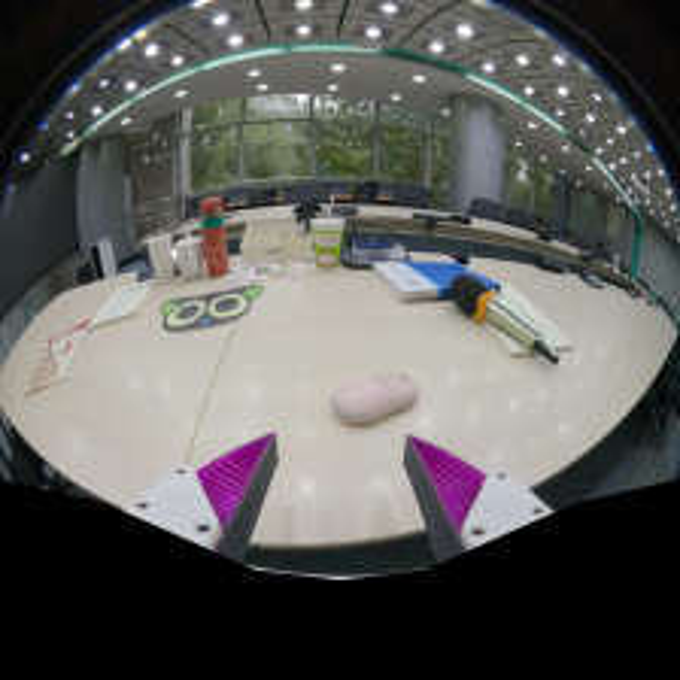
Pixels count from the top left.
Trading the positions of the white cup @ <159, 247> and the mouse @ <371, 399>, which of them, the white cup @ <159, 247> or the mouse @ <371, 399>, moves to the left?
the mouse
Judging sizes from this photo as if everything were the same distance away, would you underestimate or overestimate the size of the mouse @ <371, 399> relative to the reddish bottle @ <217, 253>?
overestimate
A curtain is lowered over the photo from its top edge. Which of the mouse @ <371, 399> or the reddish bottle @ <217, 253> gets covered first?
the reddish bottle
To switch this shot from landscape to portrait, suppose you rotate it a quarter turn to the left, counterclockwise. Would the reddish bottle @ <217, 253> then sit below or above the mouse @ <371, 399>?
below
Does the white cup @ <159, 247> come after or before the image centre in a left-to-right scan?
before
